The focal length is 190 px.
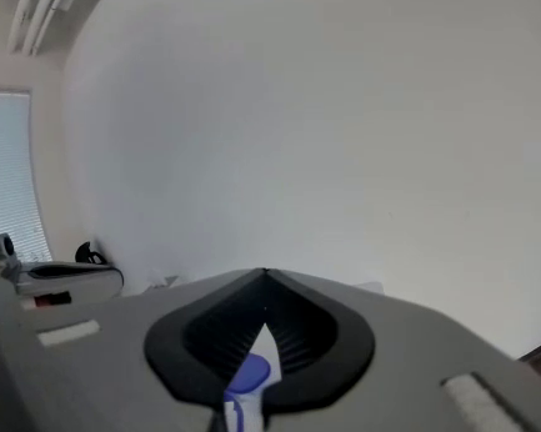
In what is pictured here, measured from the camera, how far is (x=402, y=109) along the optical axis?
29.7 cm

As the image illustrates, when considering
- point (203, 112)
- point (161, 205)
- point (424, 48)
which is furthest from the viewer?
point (161, 205)

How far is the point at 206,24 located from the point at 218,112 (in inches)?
11.33

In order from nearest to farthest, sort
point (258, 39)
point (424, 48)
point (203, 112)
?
point (424, 48) → point (258, 39) → point (203, 112)

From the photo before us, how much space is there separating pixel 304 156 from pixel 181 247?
1.671 ft

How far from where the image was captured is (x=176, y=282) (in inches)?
25.25

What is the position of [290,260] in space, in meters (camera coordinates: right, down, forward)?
(0.052, 0.117, 0.498)

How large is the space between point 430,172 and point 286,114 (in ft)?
1.116

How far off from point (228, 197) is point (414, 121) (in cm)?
47.8

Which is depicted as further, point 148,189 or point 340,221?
point 148,189

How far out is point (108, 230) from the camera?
2.685 feet

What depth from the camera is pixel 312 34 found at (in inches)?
11.56

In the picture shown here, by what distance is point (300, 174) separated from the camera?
41.5 centimetres

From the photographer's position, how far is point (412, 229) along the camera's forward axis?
0.370 m

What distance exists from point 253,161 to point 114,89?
2.439 ft

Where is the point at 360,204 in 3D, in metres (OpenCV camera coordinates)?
(0.197, -0.021, 0.393)

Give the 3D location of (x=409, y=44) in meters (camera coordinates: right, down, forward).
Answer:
(0.300, -0.343, 0.238)

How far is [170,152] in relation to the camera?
522 mm

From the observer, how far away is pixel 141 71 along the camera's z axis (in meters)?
0.470

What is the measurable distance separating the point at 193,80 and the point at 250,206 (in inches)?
15.63

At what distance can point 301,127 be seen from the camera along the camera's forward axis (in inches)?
14.91

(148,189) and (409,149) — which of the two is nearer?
(409,149)

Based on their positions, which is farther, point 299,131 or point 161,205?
point 161,205
